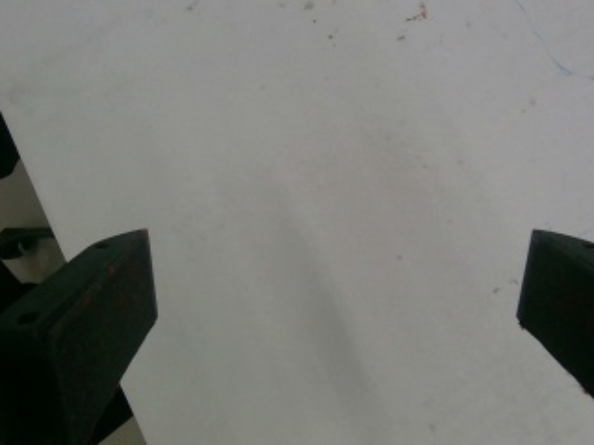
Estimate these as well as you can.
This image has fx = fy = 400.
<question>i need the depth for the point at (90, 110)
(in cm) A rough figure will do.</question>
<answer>around 23cm</answer>
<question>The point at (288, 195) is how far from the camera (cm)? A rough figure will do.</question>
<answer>around 22cm</answer>
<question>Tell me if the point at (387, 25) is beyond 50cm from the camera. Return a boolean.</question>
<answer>false</answer>
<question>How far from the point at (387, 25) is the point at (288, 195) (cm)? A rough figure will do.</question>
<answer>around 12cm</answer>
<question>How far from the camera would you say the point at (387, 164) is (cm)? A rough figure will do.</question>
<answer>around 23cm</answer>
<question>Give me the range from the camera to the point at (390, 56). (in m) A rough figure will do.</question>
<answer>around 0.23m</answer>
